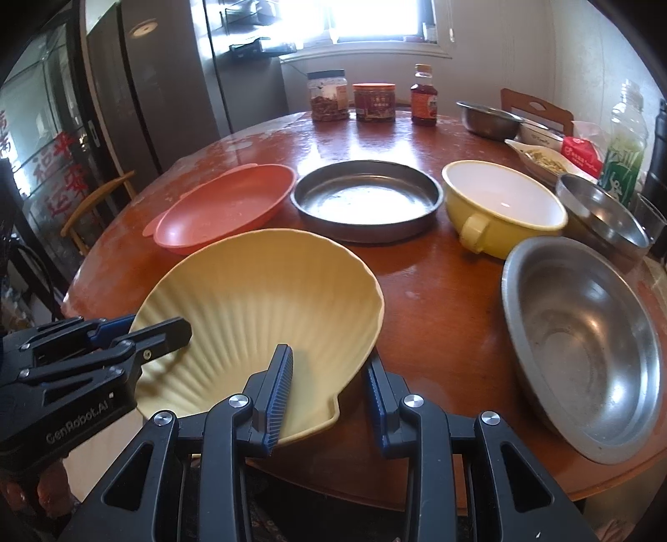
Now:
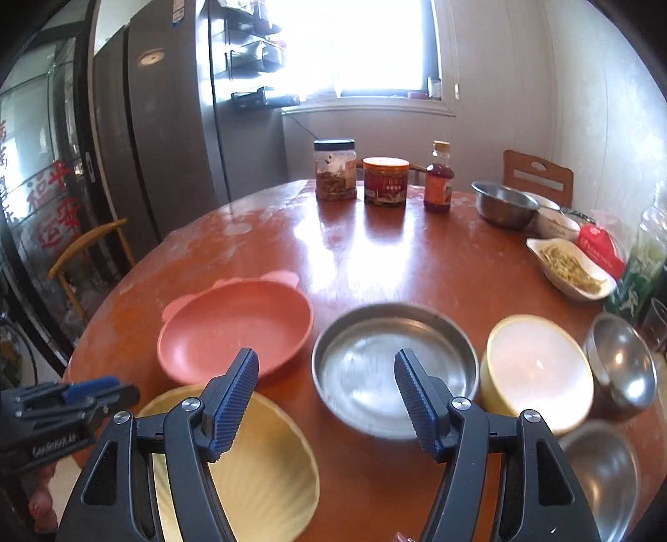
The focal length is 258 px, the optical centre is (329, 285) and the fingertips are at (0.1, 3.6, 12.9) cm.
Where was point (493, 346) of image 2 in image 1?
[452, 174]
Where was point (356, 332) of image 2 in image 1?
[334, 184]
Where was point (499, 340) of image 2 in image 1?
[459, 172]
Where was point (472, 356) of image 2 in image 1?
[436, 188]
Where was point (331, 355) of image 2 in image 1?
[311, 197]
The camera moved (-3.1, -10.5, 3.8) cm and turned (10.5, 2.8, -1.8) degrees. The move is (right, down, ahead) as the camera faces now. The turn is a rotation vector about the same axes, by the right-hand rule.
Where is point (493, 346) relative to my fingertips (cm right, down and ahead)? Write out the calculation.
In image 1: (452, 174)
Lens distortion: too large to triangulate
Estimated depth ≈ 16.9 cm
Right of the camera ≈ 13.0 cm
Down from the camera ≈ 4.8 cm
From the fingertips = (right, down, depth) − fingertips = (13.0, 4.8, 16.9) − (0.1, 3.6, 12.9) = (12.9, 1.2, 4.0) cm
Would closing now pinch that exact spot? no
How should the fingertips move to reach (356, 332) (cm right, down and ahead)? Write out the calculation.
In image 1: (334, 184)
Lens distortion: too large to triangulate
Estimated depth ≈ 23.9 cm
Right of the camera ≈ 2.6 cm
Down from the camera ≈ 4.5 cm
From the fingertips = (right, down, depth) − fingertips = (2.6, 4.5, 23.9) − (0.1, 3.6, 12.9) = (2.5, 0.9, 11.0) cm
Would closing now pinch that exact spot? no
